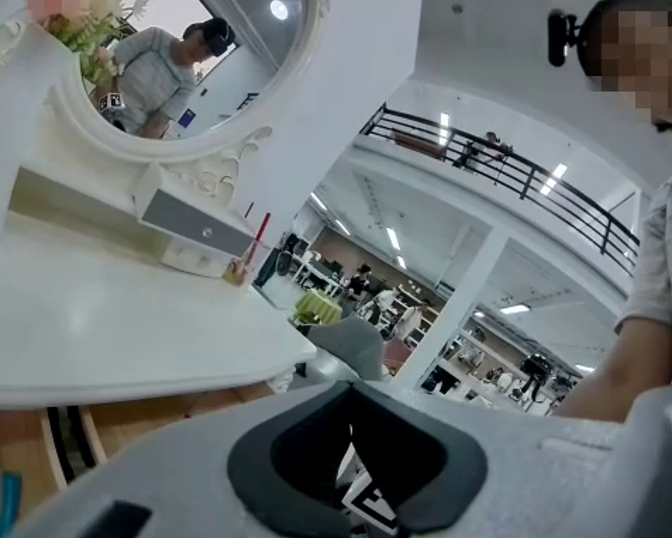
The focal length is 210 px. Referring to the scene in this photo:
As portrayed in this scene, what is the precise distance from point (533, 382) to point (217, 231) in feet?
10.428

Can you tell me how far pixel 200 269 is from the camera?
469 mm

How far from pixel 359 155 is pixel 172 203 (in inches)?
130.30

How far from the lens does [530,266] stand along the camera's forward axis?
2.257 meters

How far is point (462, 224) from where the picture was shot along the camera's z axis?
2712mm

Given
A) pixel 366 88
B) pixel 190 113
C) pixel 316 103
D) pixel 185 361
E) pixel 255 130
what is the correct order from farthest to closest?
pixel 190 113
pixel 366 88
pixel 316 103
pixel 255 130
pixel 185 361

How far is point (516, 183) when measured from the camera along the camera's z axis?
2316mm

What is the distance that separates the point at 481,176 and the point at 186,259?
340.3cm

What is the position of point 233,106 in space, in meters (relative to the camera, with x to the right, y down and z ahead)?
(-2.863, -4.476, 4.802)

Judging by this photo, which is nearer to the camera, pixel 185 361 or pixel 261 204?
pixel 185 361

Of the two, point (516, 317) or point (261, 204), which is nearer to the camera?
point (261, 204)

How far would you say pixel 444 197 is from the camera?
2456mm

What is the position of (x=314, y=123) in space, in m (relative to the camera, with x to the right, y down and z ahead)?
(-0.076, -0.490, 0.641)

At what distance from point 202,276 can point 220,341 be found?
0.241m

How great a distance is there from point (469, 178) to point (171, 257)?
3.040 m

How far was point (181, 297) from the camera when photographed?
1.155 feet

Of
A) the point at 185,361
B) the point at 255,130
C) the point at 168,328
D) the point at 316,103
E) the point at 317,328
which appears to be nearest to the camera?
the point at 185,361

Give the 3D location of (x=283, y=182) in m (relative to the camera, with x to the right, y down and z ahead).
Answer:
(-0.180, -0.298, 0.699)

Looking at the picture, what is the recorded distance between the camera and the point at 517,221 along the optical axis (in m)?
2.040

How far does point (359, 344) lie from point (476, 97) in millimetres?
5003

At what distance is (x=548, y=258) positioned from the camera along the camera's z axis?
5.951ft

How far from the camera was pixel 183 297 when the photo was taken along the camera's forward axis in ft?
1.175

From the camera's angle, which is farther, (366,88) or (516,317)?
(516,317)
